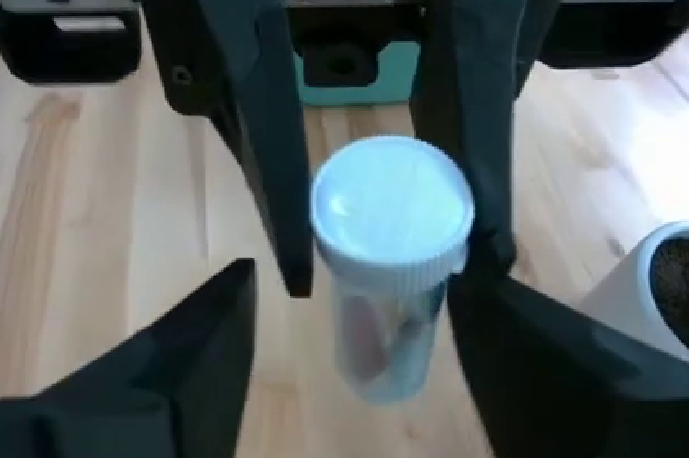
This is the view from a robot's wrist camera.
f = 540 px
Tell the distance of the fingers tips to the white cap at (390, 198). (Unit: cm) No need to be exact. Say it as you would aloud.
Three centimetres.
